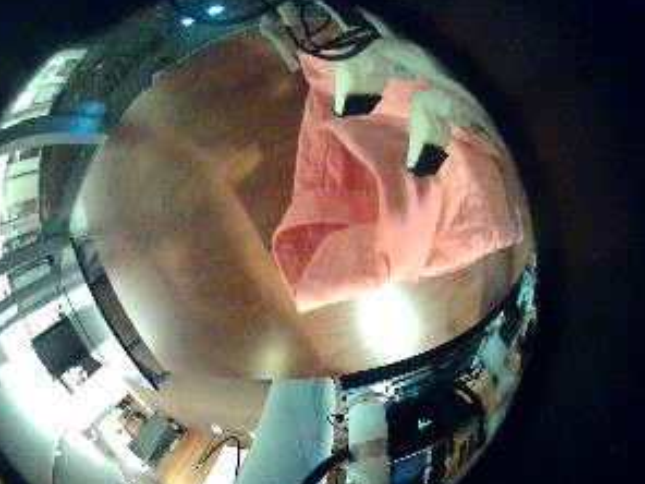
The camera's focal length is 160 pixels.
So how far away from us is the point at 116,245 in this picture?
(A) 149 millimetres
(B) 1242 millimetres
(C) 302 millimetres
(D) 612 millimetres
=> A
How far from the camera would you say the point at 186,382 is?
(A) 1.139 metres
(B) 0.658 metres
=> A
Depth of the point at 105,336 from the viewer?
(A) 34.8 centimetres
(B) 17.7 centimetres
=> B
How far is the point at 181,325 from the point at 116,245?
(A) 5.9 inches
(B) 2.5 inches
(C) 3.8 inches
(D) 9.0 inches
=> D
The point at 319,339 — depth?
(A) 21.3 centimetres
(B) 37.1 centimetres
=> A
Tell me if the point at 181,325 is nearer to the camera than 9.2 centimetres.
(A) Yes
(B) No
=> B
